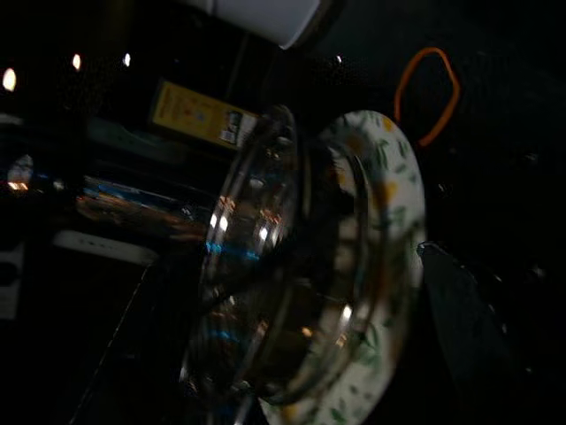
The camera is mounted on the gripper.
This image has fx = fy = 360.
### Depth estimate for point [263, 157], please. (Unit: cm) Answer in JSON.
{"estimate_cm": 25.2}

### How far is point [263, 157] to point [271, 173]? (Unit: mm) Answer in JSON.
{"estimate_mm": 13}

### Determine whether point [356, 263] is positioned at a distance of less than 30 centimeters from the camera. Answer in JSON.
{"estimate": true}

